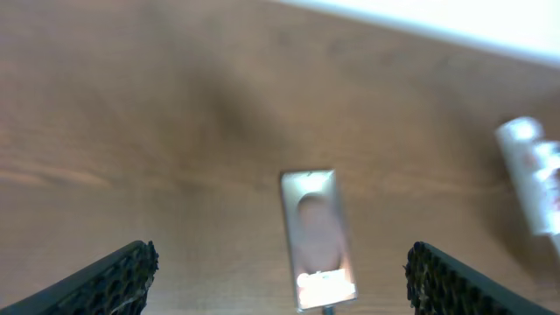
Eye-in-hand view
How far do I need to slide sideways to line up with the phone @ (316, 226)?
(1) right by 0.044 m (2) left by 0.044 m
1

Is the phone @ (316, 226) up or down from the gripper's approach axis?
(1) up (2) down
2

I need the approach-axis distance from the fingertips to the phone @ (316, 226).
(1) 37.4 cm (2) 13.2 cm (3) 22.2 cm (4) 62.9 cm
3

